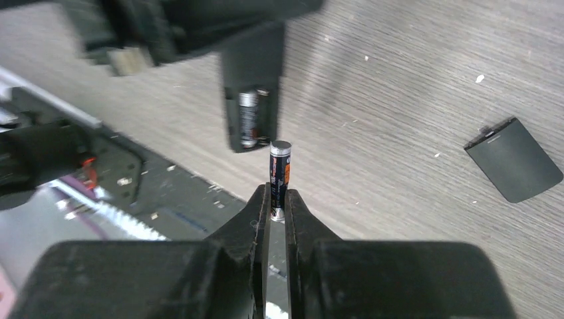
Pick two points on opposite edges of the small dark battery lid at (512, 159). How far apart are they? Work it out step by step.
True size ≈ 5.8 cm
Edge pixels: (490, 132), (539, 192)
Size in pixels = √((539 − 490)² + (192 − 132)²) = 77 px
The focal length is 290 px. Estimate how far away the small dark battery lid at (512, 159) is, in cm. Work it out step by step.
Distance from the camera = focal length × true size ÷ size in pixels = 290 × 5.8 ÷ 77 = 21.8 cm
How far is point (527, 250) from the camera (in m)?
0.230
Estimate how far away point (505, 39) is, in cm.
19.2
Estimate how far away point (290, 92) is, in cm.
25.0
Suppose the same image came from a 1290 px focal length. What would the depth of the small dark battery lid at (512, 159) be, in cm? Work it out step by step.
Distance from the camera = focal length × true size ÷ size in pixels = 1290 × 5.8 ÷ 77 = 97.2 cm
